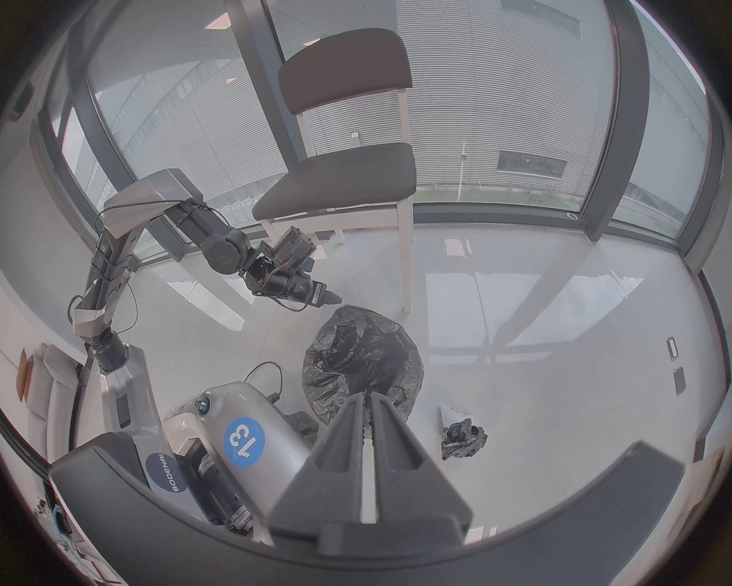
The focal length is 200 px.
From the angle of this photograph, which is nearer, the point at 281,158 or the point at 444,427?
the point at 444,427

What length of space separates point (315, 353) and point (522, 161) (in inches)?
43.48

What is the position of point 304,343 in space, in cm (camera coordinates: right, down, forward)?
(-21.7, 17.7, 68.0)

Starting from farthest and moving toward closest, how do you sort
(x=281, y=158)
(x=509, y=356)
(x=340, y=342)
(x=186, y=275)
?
(x=186, y=275) > (x=281, y=158) > (x=509, y=356) > (x=340, y=342)

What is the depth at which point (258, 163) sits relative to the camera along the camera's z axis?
803 millimetres

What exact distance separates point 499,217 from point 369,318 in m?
0.860

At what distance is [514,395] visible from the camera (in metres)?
0.448

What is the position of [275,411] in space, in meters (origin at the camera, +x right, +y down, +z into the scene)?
(-0.184, 0.241, 0.348)

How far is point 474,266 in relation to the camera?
73.0 cm

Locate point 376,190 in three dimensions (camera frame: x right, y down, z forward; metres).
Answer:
(0.020, -0.186, 0.333)

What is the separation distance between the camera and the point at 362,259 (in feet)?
2.854

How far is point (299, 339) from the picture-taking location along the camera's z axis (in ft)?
2.276

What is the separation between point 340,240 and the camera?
94.9cm

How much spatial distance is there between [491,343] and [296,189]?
698mm

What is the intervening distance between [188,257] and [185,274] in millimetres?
252

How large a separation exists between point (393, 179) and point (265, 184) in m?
0.901

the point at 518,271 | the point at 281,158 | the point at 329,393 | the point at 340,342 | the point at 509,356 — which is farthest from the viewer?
the point at 281,158

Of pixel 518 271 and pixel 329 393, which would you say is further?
pixel 518 271

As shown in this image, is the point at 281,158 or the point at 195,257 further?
the point at 195,257

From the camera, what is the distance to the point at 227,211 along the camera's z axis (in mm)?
1065

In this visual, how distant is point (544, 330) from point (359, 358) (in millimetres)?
627

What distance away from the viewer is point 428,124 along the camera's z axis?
0.619 metres

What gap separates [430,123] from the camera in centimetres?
61.4
